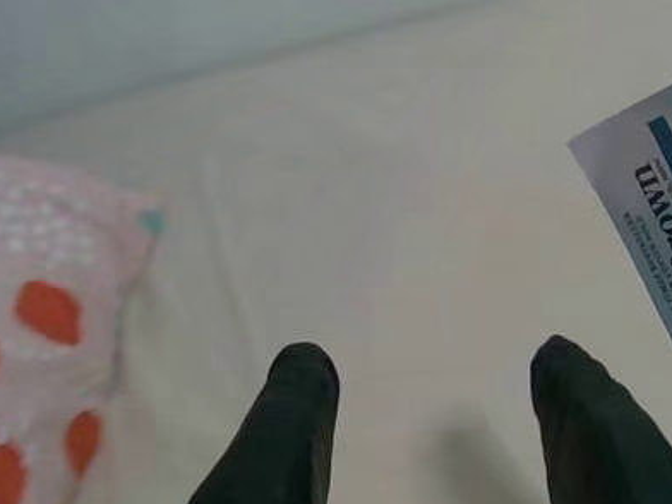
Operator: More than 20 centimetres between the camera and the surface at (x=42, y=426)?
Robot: Yes
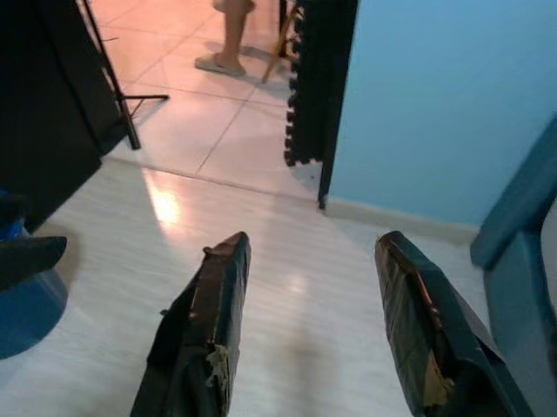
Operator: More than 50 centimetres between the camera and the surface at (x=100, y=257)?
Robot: Yes
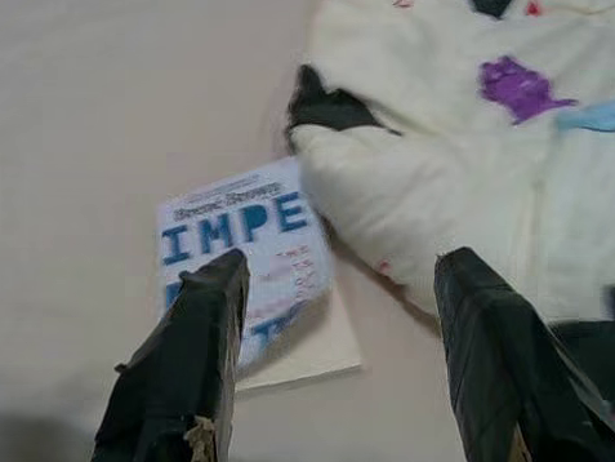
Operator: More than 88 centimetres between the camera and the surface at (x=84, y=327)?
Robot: No
